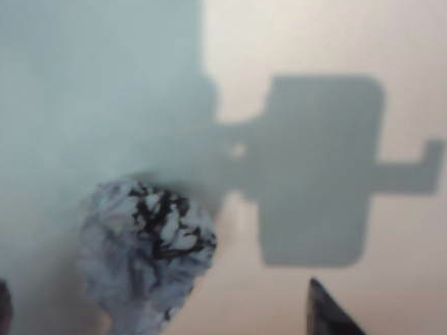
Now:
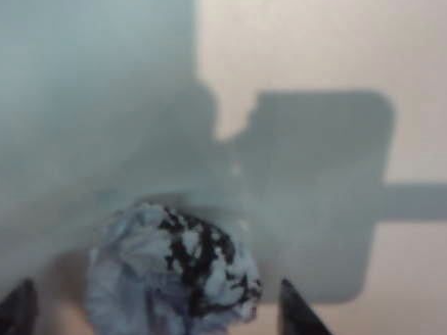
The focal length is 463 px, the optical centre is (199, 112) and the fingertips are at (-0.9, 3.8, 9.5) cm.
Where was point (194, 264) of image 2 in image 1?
[153, 217]
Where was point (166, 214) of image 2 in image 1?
[137, 186]
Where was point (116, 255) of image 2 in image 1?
[98, 221]
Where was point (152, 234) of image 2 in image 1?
[124, 199]
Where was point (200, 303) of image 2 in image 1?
[161, 248]
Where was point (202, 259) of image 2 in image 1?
[159, 214]
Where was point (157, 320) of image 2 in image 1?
[136, 273]
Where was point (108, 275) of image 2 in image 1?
[95, 238]
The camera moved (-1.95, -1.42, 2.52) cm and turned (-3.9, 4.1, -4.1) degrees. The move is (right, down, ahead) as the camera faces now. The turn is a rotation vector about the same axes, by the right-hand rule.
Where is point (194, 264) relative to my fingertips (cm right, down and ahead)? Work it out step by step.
Match in image 1: (153, 217)
Lens distortion: small
Without the rotation = (153, 217) rotated by (3.9, -4.1, 4.1) degrees = (114, 181)
Parallax in y = 181 - 264 = -83 px
Pixels from centre = 181 - 112 = 69 px
Depth = (focal length * move down - pixels from centre * move ahead) / parallax = (463 * (-1.42) - 69 * 2.52) / (-83) = (-657.46 - 173.88) / (-83) = -831.34 / (-83) = 10.0 cm
Right of the camera = (x - centre x) * depth / focal length = (194 - 199) * 10.0 / 463 = -0.1 cm
Down from the camera = (y - centre y) * depth / focal length = (264 - 112) * 10.0 / 463 = 3.3 cm
Offset = (right, down, depth) - fingertips = (-0.1, 3.3, 10.0) - (-0.9, 3.8, 9.5) = (0.8, -0.5, 0.5) cm
Between the fingers? maybe
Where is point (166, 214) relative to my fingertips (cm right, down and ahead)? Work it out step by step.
Match in image 1: (137, 186)
Lens distortion: small
Without the rotation = (137, 186) rotated by (3.9, -4.1, 4.1) degrees = (100, 149)
Parallax in x = 100 - 166 = -66 px
Pixels from centre = 100 - 199 = -99 px
Depth = (focal length * move right - pixels from centre * move ahead) / parallax = (463 * (-1.95) - (-99) * 2.52) / (-66) = (-902.85 - (-249.48)) / (-66) = -653.37 / (-66) = 9.9 cm
Right of the camera = (x - centre x) * depth / focal length = (166 - 199) * 9.9 / 463 = -0.7 cm
Down from the camera = (y - centre y) * depth / focal length = (214 - 112) * 9.9 / 463 = 2.2 cm
Offset = (right, down, depth) - fingertips = (-0.7, 2.2, 9.9) - (-0.9, 3.8, 9.5) = (0.2, -1.6, 0.4) cm
Between the fingers? maybe
